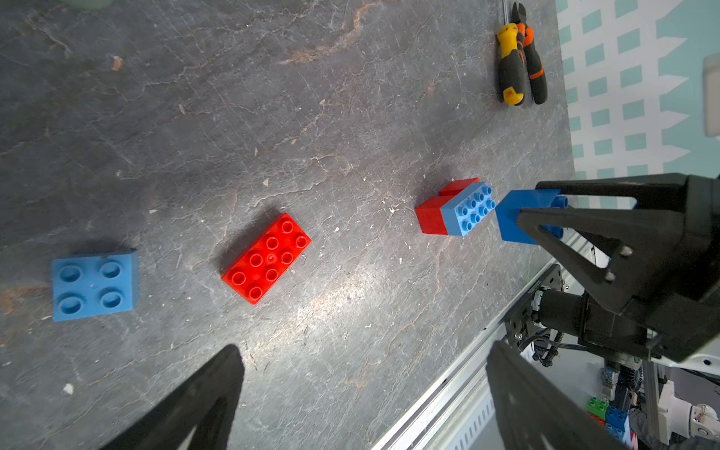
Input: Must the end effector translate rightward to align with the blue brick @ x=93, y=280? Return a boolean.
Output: false
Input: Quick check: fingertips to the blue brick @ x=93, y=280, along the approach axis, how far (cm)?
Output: 5.1 cm
